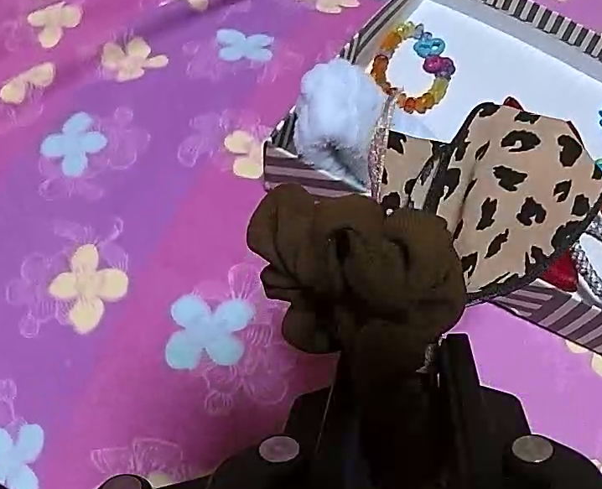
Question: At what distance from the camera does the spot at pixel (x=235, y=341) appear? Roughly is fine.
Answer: 22 cm

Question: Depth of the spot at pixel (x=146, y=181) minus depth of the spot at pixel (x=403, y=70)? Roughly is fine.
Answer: -6 cm

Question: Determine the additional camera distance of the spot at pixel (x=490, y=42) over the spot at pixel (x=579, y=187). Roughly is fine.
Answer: 22 cm

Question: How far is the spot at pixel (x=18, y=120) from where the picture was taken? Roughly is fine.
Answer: 27 cm

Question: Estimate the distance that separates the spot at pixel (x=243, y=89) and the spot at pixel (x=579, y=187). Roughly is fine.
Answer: 22 cm

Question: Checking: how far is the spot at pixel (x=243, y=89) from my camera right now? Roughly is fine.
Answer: 30 cm

